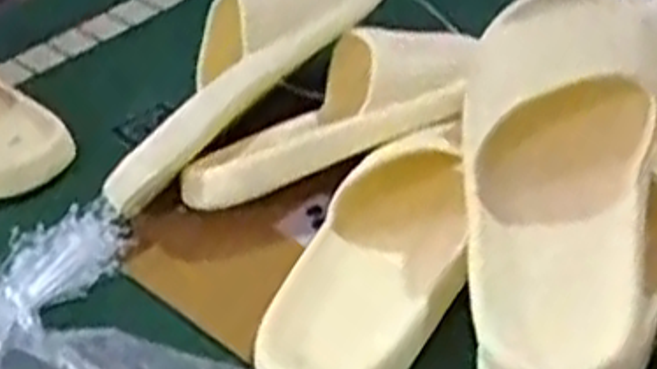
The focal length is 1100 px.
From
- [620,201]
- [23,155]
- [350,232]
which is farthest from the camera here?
[23,155]

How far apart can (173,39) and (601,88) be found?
454 millimetres

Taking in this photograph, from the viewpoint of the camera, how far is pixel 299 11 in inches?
27.96

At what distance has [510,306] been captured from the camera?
520 millimetres

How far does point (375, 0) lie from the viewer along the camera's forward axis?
0.748 m

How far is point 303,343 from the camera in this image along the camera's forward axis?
1.882 ft

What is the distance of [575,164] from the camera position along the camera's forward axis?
55.2 centimetres

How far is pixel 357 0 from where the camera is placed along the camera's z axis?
726 mm

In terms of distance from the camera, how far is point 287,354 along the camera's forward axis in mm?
570

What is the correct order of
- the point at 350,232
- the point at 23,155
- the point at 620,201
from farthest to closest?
1. the point at 23,155
2. the point at 350,232
3. the point at 620,201

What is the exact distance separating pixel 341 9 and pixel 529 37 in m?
0.133

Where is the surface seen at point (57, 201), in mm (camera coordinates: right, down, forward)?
(-177, 11, 723)

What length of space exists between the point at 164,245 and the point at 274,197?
0.079 m

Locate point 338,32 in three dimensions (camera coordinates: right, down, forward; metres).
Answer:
(0.006, -0.099, 0.711)

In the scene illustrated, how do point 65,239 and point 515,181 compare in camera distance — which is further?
point 65,239

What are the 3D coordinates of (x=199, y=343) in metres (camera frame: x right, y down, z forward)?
(-0.072, 0.089, 0.623)

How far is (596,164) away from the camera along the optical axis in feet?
1.817

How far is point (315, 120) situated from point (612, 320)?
30.3cm

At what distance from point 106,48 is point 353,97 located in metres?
0.272

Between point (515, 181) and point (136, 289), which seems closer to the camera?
point (515, 181)

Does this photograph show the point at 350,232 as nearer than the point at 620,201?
No

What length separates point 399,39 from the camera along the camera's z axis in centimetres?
67.1

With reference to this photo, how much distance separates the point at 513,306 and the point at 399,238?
14.0 centimetres
